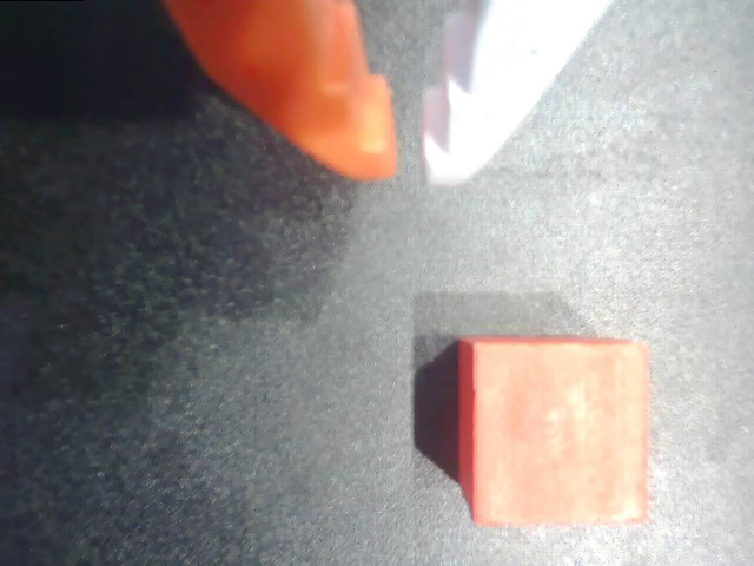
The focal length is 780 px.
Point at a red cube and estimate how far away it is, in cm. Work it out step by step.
Pixel: (556, 409)
Edges: (554, 340), (554, 522)
Apparent size = 522 - 340 = 182 px
Actual size ≈ 5.2 cm
Distance = focal length × actual size / apparent size = 780 × 5.2 / 182 = 22.3 cm
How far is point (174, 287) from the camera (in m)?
0.273
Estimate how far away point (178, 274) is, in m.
0.273
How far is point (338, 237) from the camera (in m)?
0.274
